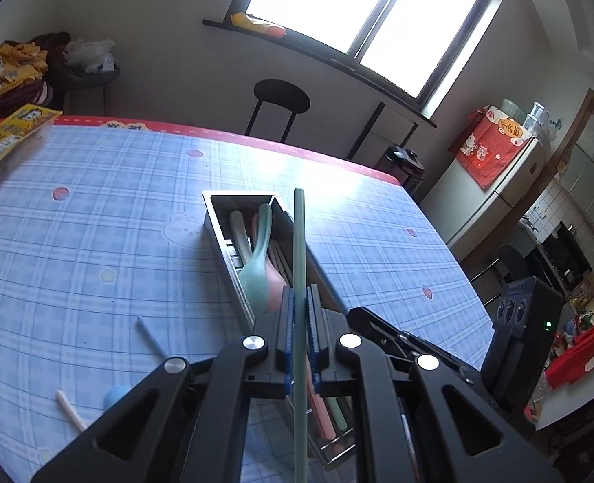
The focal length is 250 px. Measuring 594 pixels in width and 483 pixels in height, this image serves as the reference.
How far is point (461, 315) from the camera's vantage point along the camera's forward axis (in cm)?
38.1

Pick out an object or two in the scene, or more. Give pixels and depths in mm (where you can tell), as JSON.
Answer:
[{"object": "long green chopstick", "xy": [299, 235], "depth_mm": 133}, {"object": "thin blue stick", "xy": [151, 337], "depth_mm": 174}, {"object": "green spoon", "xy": [257, 264], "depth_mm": 242}, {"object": "black chair", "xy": [282, 97], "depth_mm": 916}, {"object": "white stick", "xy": [69, 409]}, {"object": "metal utensil tray", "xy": [240, 195], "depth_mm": 281}]

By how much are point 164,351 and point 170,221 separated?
0.493 ft

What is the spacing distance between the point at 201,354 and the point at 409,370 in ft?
0.571

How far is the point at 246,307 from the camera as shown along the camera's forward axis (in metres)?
0.192

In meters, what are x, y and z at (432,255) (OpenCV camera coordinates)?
(0.285, 0.031, 0.474)

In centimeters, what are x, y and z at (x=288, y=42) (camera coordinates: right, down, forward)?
(-3.8, -88.4, 86.2)

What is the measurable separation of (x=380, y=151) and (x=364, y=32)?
0.793m

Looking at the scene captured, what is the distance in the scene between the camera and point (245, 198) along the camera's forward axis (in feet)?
0.944

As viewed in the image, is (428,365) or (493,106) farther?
(493,106)

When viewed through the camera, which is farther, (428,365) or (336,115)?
(336,115)

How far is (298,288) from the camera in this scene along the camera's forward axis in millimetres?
118

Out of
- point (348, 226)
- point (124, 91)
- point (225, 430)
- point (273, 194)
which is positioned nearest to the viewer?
point (225, 430)

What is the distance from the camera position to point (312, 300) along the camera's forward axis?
10.8 centimetres

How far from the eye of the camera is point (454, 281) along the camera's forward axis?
17.64 inches

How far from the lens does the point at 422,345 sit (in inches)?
7.11

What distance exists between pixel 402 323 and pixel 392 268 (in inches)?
3.93

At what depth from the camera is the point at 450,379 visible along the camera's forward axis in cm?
5.6
